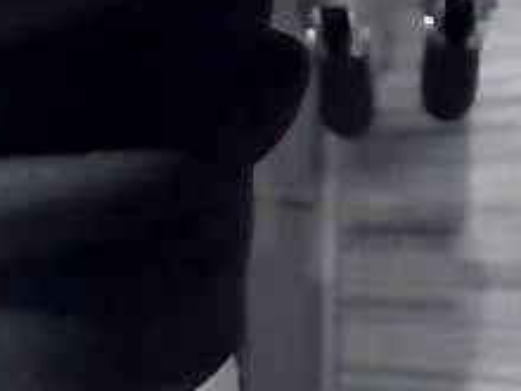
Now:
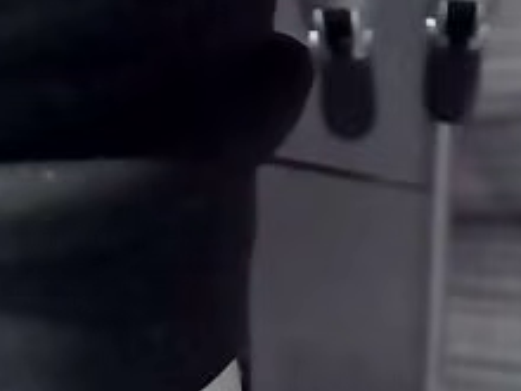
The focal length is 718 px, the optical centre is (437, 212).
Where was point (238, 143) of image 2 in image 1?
on the gripper
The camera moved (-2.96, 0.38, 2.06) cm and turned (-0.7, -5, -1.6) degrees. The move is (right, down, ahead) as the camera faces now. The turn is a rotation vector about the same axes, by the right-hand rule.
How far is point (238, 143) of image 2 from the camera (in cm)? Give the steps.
In image 1: it moves with the camera, so can't triangulate
Depth by eye ≈ 6.3 cm
